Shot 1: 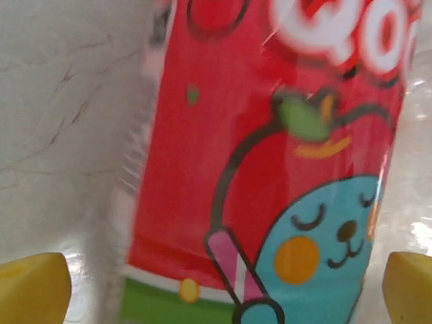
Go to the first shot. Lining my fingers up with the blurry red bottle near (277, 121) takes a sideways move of 0.9 cm to the right.
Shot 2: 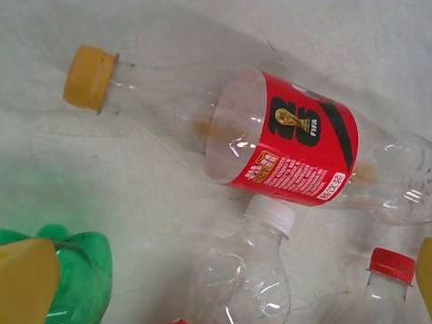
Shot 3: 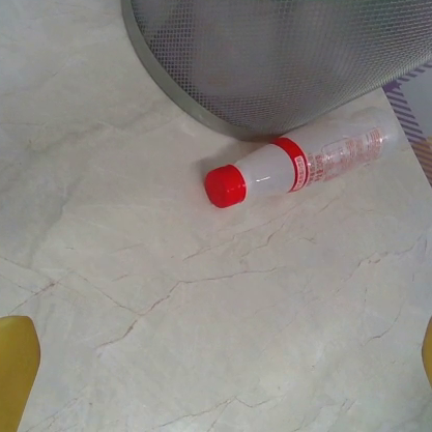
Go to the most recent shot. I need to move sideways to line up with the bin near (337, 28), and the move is 6.5 cm to the right.
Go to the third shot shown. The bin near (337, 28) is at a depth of 24.0 cm.
